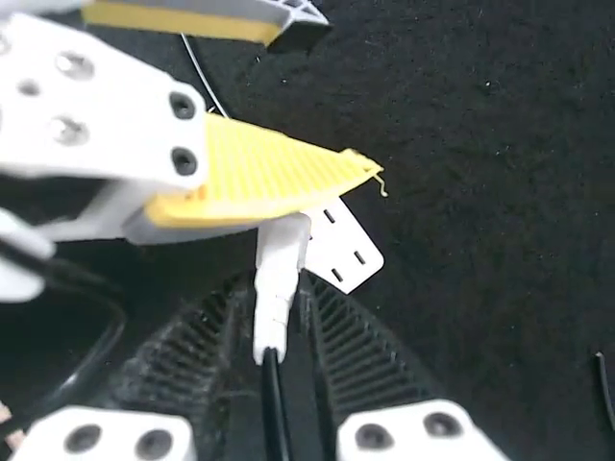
* **pixel (328, 223) distance to camera:** 7.3 inches
* **the white slotted outlet block near (348, 257) camera depth:** 7.3 inches
* **lens-to-small white two-prong plug near (283, 245) distance:** 4.9 inches
* **pixel (112, 226) vs pixel (271, 281) nearer:** pixel (112, 226)
* **less depth (pixel (191, 282) vs pixel (122, 161)):** pixel (122, 161)
* **lens-to-pixel (478, 222) distance:** 8.1 inches
* **measured distance the white slotted outlet block near (348, 257) to the small white two-prong plug near (283, 245):** 2.6 inches
